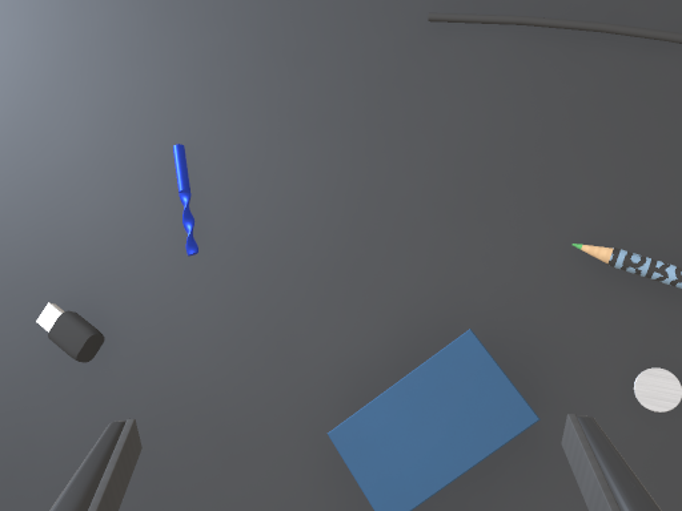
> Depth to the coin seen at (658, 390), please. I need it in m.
About 0.271 m from the camera.
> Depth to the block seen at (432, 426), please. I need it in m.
About 0.266 m from the camera.
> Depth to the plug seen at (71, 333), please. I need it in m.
About 0.353 m from the camera.
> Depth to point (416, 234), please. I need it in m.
About 0.323 m from the camera.
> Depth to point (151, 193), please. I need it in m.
About 0.379 m from the camera.
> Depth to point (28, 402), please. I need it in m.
About 0.368 m from the camera.
